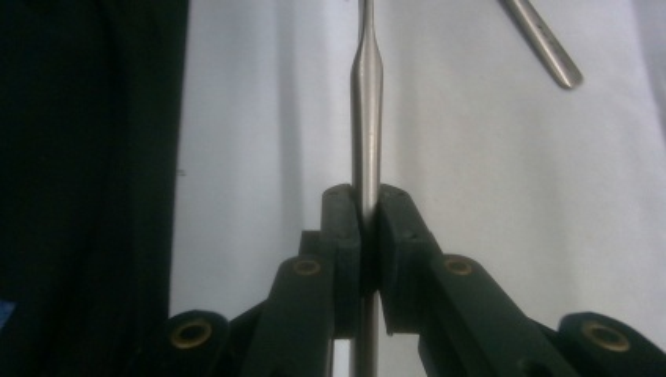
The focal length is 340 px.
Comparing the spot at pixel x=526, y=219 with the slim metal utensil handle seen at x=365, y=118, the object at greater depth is the spot at pixel x=526, y=219.
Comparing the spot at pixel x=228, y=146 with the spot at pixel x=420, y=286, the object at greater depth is the spot at pixel x=228, y=146.
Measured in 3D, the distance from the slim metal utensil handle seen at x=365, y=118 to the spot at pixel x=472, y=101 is 10.1 cm.
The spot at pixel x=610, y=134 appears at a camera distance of 17.2 cm.
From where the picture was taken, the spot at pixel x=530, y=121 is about 16.9 cm away.
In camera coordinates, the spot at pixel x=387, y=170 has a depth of 15.6 cm.
